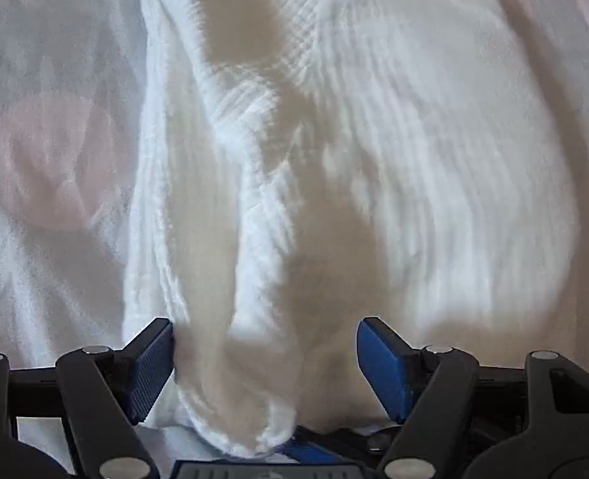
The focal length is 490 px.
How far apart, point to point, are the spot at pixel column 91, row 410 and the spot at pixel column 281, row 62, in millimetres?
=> Straight line: 186 mm.
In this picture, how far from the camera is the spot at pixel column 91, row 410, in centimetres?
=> Looks like 7.6 cm.
